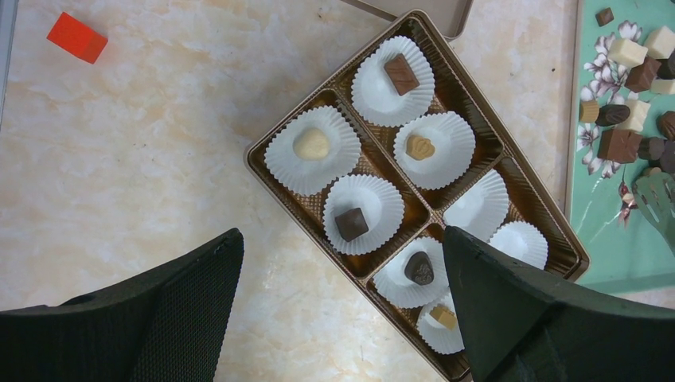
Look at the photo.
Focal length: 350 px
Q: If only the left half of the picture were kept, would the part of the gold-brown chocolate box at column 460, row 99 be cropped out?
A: yes
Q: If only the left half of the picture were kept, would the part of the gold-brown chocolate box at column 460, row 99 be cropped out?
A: yes
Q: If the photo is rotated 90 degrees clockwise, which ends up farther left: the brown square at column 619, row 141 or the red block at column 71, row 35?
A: the brown square
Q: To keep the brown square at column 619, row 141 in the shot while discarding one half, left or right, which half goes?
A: left
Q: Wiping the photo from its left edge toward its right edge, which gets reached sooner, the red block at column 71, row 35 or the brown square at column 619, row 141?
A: the red block
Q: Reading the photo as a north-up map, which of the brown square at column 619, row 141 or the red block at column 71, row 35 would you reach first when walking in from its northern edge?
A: the red block
